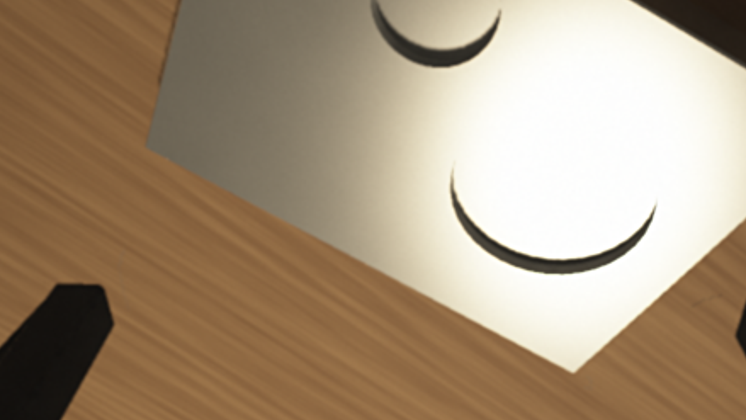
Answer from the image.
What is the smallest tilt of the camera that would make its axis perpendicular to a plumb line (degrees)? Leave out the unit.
49
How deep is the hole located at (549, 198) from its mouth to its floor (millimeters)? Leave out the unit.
3
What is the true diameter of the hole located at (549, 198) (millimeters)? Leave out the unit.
39
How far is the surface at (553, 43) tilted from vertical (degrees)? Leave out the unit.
90
